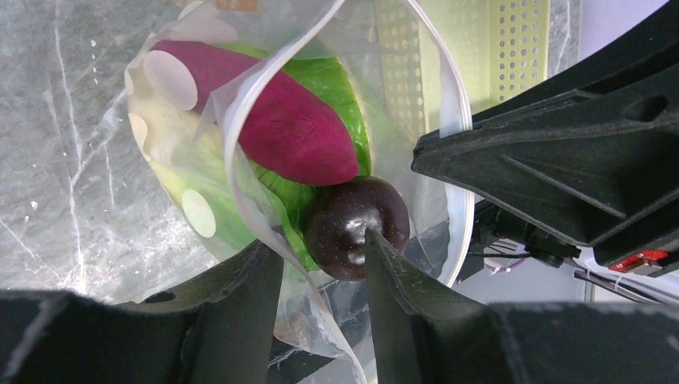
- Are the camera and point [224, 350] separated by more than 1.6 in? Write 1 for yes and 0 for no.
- 1
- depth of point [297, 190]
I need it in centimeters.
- The camera is 19.6 cm from point [297, 190].
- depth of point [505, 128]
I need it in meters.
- Depth: 0.126 m.
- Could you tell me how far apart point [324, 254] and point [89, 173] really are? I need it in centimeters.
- That's roughly 24.5 cm.
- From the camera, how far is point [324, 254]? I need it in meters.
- Around 0.193 m.
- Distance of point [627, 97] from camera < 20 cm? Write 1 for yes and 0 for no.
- 1
